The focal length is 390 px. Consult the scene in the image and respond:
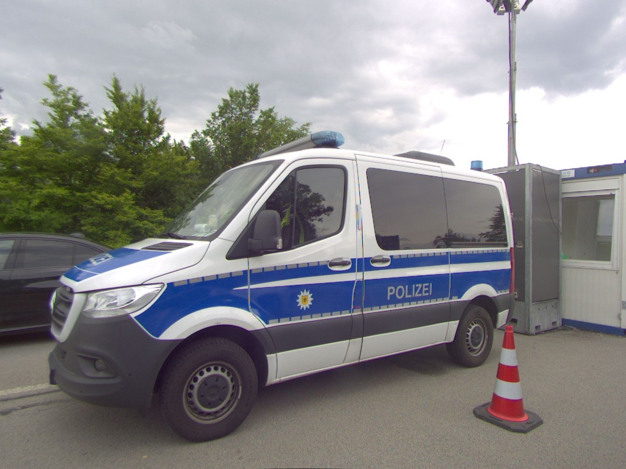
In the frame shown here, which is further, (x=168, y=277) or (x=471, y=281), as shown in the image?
(x=471, y=281)

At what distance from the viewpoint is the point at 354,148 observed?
3.72 m

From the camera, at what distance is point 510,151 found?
23.5ft

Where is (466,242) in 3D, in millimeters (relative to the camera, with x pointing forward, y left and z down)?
(4611, -1824, 93)

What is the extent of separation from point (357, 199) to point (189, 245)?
159 cm

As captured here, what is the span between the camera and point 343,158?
3.62 meters

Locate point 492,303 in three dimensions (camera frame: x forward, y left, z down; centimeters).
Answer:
(484, -224, 82)

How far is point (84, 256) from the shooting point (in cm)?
305

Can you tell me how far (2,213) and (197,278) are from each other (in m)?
12.4

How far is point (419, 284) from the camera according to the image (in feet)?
13.3

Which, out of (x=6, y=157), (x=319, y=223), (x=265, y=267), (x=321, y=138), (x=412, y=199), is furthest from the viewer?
(x=6, y=157)

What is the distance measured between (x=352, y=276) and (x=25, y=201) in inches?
514

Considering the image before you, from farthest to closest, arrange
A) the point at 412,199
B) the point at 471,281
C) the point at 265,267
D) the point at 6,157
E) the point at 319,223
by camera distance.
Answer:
the point at 6,157 > the point at 412,199 > the point at 471,281 > the point at 319,223 > the point at 265,267

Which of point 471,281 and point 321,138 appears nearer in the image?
point 321,138

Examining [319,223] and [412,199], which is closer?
[319,223]

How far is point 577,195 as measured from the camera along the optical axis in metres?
7.25

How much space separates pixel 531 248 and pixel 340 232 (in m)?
4.43

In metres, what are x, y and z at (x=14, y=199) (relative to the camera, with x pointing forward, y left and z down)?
(12.22, 9.59, -1.09)

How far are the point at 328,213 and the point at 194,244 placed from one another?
4.60 ft

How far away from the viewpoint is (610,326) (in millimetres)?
6487

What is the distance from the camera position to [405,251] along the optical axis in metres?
3.97

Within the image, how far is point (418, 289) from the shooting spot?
13.4 feet

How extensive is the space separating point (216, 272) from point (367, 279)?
1489 mm
